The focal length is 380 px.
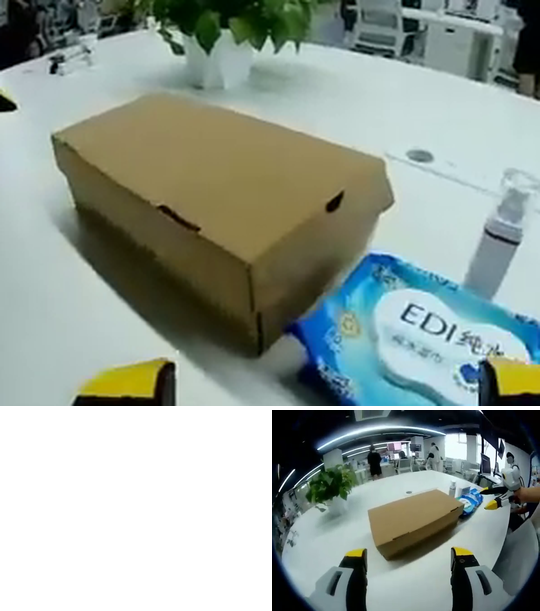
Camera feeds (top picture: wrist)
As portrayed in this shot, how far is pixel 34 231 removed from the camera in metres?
0.36

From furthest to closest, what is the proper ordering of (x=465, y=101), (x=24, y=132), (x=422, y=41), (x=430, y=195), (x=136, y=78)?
(x=422, y=41) > (x=136, y=78) > (x=465, y=101) > (x=24, y=132) > (x=430, y=195)

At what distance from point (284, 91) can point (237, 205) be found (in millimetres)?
555

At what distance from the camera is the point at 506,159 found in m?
0.49

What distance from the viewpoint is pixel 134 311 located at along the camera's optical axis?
10.98 inches

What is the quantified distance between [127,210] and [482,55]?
3267 mm

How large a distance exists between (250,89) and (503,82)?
8.712ft

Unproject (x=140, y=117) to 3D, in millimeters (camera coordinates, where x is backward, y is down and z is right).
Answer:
(-365, -85, -134)

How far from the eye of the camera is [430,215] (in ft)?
1.23

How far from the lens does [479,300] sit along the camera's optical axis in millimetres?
226

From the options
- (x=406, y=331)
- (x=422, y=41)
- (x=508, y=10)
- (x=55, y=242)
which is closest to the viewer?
(x=406, y=331)

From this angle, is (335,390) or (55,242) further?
(55,242)

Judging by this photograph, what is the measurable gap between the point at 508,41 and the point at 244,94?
2.70 metres

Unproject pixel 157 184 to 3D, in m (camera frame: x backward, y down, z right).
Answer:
(-0.258, -0.012, -0.079)

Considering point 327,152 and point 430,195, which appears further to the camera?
point 430,195

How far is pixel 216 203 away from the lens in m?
0.24

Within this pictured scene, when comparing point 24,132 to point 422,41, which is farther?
point 422,41

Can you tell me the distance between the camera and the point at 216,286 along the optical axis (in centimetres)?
23.3

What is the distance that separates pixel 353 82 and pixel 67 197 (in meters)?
0.63

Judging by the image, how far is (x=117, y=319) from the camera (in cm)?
27.0

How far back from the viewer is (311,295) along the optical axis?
269 millimetres

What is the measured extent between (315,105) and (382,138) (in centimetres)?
16.9

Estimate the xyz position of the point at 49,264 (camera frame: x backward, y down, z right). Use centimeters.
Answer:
(-32.2, 5.8, -21.6)
